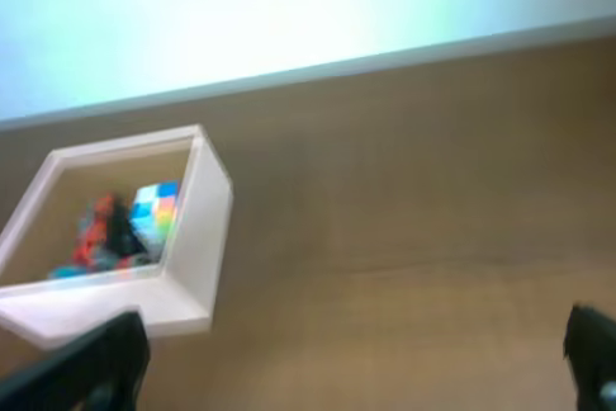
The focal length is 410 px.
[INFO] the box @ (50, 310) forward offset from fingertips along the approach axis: 8.9 inches
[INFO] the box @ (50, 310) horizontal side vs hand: left
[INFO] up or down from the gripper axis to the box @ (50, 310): down
